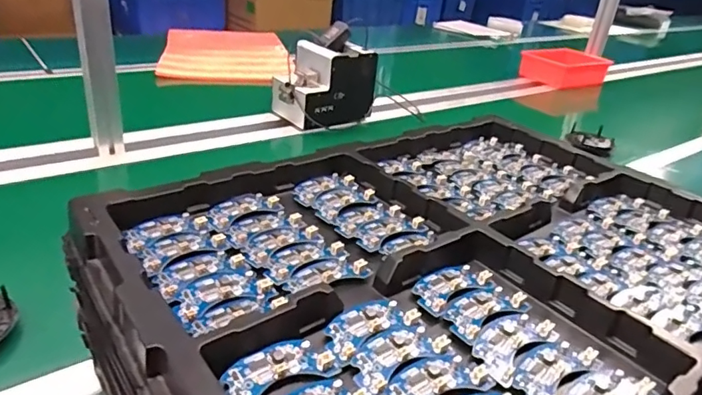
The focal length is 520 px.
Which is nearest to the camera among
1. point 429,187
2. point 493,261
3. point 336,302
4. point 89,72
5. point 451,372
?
point 451,372

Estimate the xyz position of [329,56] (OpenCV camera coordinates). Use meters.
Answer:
(-0.042, -0.273, 0.998)

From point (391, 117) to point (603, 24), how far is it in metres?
0.870

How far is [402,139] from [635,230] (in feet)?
0.775

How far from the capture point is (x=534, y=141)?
0.600 meters

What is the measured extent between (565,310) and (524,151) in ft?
0.923

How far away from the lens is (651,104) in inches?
94.26

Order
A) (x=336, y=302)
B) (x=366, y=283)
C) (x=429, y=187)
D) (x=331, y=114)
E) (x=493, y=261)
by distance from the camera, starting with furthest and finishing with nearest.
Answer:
(x=331, y=114) → (x=429, y=187) → (x=493, y=261) → (x=366, y=283) → (x=336, y=302)

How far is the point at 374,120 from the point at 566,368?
0.831m

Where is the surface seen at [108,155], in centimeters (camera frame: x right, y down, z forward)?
(-38.6, -6.6, 82.1)

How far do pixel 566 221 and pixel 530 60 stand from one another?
4.030 feet

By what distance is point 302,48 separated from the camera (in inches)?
40.27

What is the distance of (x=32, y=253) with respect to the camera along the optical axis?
0.734 metres

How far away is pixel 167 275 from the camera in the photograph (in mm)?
338

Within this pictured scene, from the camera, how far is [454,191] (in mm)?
486

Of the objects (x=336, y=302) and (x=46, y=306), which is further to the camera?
(x=46, y=306)

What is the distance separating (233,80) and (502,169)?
0.942m

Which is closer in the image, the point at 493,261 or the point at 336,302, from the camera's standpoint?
the point at 336,302

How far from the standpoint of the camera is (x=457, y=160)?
21.69 inches

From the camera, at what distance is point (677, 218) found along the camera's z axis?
0.479 metres

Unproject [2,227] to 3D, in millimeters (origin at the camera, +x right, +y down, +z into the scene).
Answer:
(-472, 41, 699)

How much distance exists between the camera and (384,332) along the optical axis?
310 millimetres

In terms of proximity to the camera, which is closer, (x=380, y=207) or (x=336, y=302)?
(x=336, y=302)
